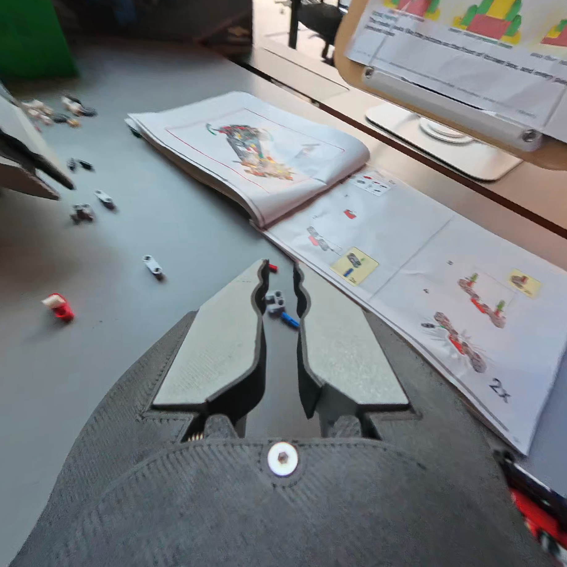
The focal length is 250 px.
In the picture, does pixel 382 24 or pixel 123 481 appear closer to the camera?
pixel 123 481

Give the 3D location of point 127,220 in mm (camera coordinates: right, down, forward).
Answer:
(-153, -62, 244)

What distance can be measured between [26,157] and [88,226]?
0.065 m

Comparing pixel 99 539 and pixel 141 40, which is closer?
pixel 99 539

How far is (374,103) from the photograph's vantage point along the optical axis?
455 mm

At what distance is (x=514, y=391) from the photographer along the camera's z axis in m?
0.177

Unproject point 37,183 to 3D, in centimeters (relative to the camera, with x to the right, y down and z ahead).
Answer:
(-17.4, -7.0, 17.6)

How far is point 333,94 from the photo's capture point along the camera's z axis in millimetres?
462

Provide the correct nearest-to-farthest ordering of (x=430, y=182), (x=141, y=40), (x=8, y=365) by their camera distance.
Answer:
(x=8, y=365)
(x=430, y=182)
(x=141, y=40)

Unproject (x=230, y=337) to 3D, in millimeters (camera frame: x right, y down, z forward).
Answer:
(-18, 18, 83)

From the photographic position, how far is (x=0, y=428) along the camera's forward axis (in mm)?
143

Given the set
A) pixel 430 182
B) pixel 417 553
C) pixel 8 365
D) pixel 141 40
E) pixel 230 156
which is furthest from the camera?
pixel 141 40

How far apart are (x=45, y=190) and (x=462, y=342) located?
327 millimetres

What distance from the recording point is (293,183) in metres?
0.272

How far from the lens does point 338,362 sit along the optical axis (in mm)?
75

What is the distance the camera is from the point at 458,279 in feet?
0.761

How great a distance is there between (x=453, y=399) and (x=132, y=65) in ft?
2.138

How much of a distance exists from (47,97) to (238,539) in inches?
21.85

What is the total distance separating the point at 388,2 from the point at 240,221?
0.320 metres

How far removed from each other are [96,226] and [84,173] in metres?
0.091

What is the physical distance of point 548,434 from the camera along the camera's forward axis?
16.7 centimetres

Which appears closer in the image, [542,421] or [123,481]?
[123,481]

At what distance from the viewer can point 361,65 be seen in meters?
0.331
